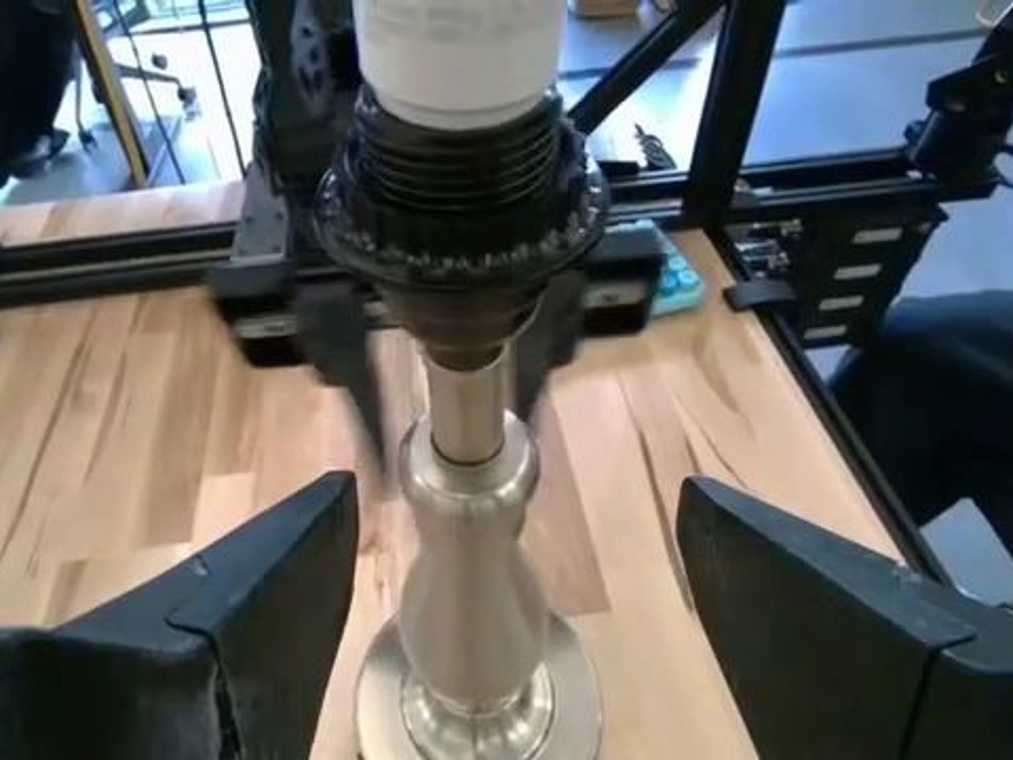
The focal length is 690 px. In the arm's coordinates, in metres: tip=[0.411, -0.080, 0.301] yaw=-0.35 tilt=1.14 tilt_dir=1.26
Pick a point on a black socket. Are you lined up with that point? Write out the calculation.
Black socket: at (461, 201)
Spot straight below the gripper: below the picture
Offset right in the picture ≈ -0.004 m
Offset up in the picture ≈ 0.078 m
Picture right, in the arm's axes = (cos(yaw), sin(yaw)) = (cos(-0.35), sin(-0.35)) = (0.939, -0.343)
Picture up, in the arm's axes = (-sin(yaw), cos(yaw)) = (0.343, 0.939)
Move = offset right × picture right + offset up × picture up = -0.004 × (0.939, -0.343) + 0.078 × (0.343, 0.939) = (0.023, 0.075) m
New position = tip + move = (0.411, -0.080) + (0.023, 0.075) = (0.434, -0.005) m
Distance to move = √(0.023² + 0.075²) = 0.078 m
Lined up (within 0.02 m)? 0.078 ≥ 0.02, so no
